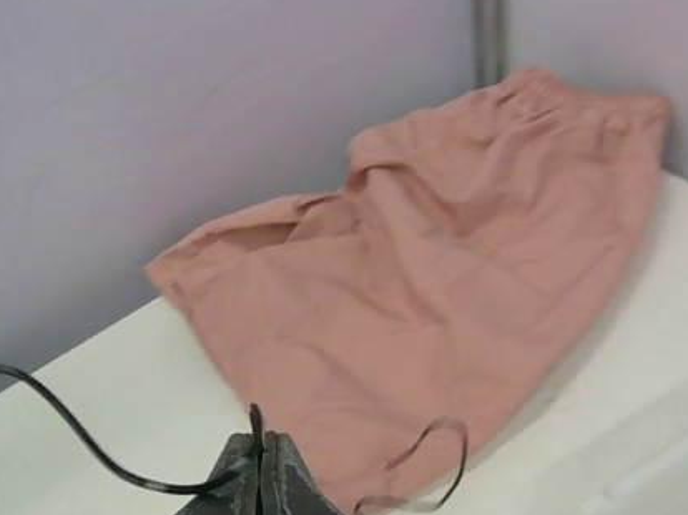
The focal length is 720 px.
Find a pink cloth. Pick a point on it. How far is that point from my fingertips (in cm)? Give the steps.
Where the fingertips would meet: at (259, 445), depth ≈ 15.0 cm
Pink cloth: at (386, 299), depth ≈ 62.5 cm
Forward = object depth − fingertip depth = 62.5 − 15.0 = 47.5 cm
Right of the fingertips ≈ 10.5 cm
Down from the fingertips ≈ -7.3 cm
Total distance = √(forward² + right² + down²) = √(47.5² + 10.5² + (-7.3)²) = 49.2 cm
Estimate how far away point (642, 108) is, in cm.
63.9
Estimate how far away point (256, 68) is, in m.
0.675
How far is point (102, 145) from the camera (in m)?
0.645
